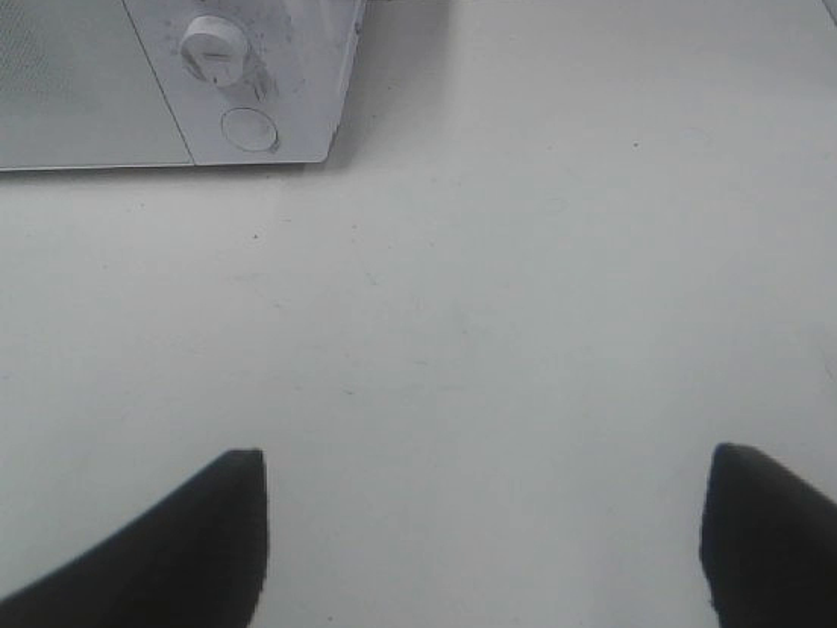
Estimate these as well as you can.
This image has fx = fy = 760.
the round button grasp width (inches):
1.4
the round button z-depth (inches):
19.7
